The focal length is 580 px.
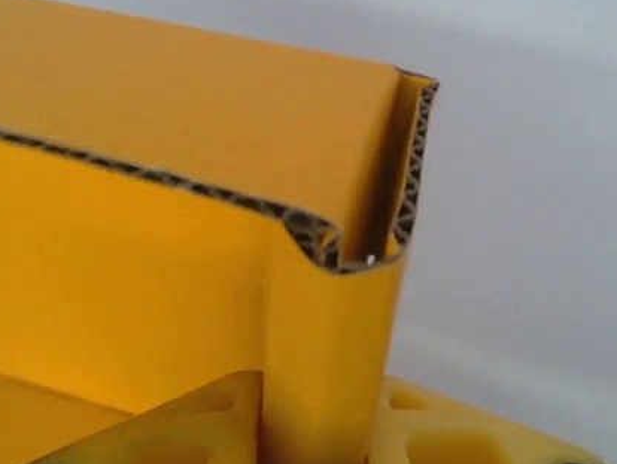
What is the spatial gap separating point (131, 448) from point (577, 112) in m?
0.271

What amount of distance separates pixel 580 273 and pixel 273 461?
8.62 inches

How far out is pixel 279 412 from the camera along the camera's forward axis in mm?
67

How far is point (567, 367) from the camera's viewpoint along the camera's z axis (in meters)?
0.242

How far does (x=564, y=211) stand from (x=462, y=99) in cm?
7.2

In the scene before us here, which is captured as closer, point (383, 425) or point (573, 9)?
point (383, 425)

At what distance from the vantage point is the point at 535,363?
244mm

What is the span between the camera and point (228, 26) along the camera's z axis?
309 mm

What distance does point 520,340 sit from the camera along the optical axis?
0.247 metres

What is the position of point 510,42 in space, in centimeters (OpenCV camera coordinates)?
(10.5, -9.8, 29.6)

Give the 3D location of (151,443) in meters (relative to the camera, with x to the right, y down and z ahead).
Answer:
(-0.019, 0.026, 0.074)

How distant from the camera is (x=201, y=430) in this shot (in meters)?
0.075

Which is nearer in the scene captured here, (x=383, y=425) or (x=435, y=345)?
(x=383, y=425)

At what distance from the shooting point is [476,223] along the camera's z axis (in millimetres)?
265

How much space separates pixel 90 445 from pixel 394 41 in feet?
0.887

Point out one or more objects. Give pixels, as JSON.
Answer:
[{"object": "box", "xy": [45, 230]}]

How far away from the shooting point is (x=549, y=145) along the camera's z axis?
0.904ft
